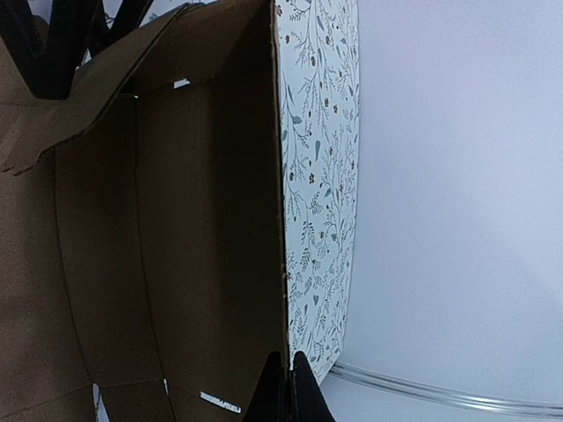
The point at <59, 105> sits 75 mm from the camera.
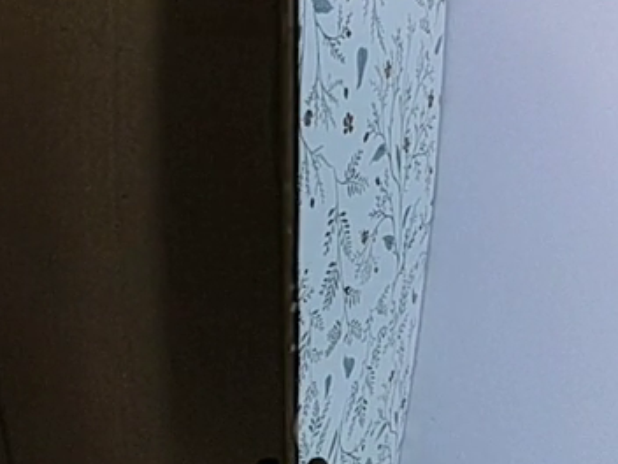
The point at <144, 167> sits 139 mm from the camera.
